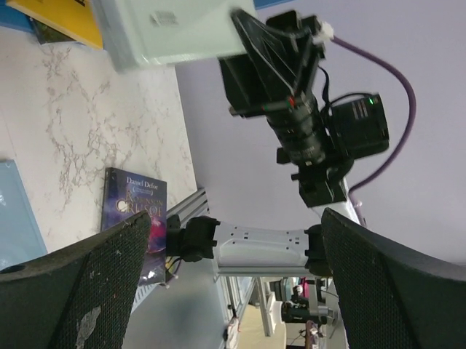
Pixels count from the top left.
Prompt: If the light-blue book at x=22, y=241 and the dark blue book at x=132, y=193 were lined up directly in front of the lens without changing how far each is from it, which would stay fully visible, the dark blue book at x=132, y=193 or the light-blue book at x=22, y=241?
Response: the light-blue book

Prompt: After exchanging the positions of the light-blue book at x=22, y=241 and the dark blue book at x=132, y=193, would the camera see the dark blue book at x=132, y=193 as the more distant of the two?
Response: no

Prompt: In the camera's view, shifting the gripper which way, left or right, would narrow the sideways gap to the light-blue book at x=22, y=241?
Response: left

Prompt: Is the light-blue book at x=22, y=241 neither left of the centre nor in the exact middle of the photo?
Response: no

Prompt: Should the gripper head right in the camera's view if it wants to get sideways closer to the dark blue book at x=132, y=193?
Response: no

